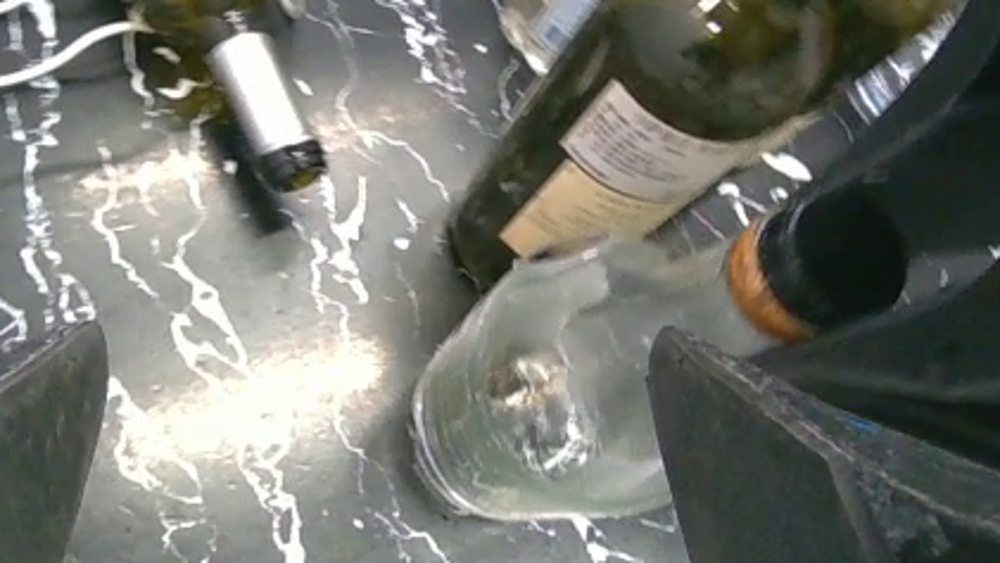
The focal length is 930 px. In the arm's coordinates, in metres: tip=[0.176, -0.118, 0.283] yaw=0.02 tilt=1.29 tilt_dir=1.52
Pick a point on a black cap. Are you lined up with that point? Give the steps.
Black cap: at (830, 252)
Where the gripper would land, going straight down: (228, 529)
Offset right in the image ~ 0.101 m
Offset up in the image ~ 0.032 m
Image right, in the arm's axes = (cos(yaw), sin(yaw)) = (cos(0.02), sin(0.02)) = (1.000, 0.020)
Image up, in the arm's axes = (-sin(yaw), cos(yaw)) = (-0.020, 1.000)
Move = offset right * image right + offset up * image up = 0.101 * (1.000, 0.020) + 0.032 * (-0.020, 1.000) = (0.100, 0.034) m
Goal = tip + move = (0.176, -0.118) + (0.100, 0.034) = (0.276, -0.084) m
Length of the move = sqrt(0.100**2 + 0.034**2) = 0.106 m
Lined up (within 0.02 m)? 0.106 >= 0.02, so no
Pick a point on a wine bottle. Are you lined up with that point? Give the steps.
Wine bottle: at (725, 34)
Where the gripper would land, going straight down: (228, 529)
Offset right in the image ~ 0.119 m
Offset up in the image ~ 0.123 m
Image right, in the arm's axes = (cos(yaw), sin(yaw)) = (cos(0.02), sin(0.02)) = (1.000, 0.020)
Image up, in the arm's axes = (-sin(yaw), cos(yaw)) = (-0.020, 1.000)
Move = offset right * image right + offset up * image up = 0.119 * (1.000, 0.020) + 0.123 * (-0.020, 1.000) = (0.117, 0.125) m
Goal = tip + move = (0.176, -0.118) + (0.117, 0.125) = (0.293, 0.007) m
Length of the move = sqrt(0.117**2 + 0.125**2) = 0.171 m
Lined up (within 0.02 m)? 0.171 >= 0.02, so no
